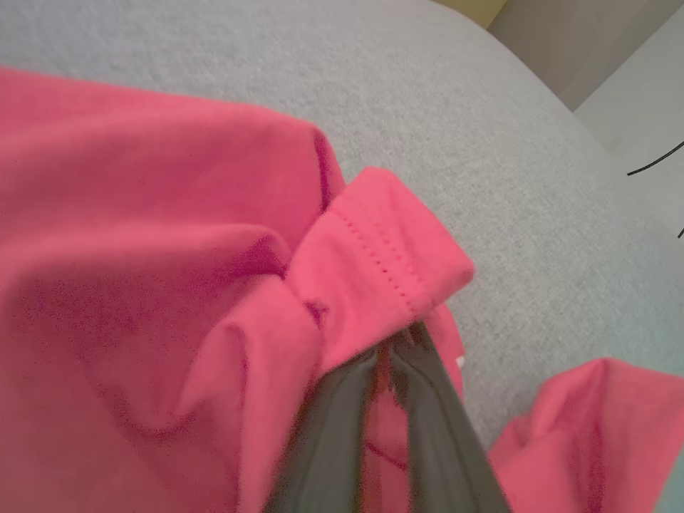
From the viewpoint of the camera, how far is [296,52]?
0.196 metres

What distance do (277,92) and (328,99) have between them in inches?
1.10

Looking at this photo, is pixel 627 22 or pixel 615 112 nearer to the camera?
pixel 627 22

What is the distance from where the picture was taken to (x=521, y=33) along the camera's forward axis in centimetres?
60.5

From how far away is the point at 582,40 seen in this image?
54.1cm

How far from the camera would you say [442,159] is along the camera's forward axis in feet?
0.655

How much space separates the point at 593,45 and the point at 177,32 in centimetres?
66.7

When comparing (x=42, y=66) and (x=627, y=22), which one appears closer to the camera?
(x=42, y=66)

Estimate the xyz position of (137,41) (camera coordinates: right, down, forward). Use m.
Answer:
(-0.083, -0.088, 0.152)

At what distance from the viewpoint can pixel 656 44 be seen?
62.2 cm

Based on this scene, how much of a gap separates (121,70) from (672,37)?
0.934 metres

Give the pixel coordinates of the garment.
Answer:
[105,214]

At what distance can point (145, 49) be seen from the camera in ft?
0.496

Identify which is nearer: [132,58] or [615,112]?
[132,58]

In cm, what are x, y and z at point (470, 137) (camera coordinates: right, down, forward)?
(8.4, -7.7, 22.1)

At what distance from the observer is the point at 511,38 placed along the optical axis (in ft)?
2.036

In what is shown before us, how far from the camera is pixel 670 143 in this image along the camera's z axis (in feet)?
2.144

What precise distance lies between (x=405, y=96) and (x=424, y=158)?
0.052 metres
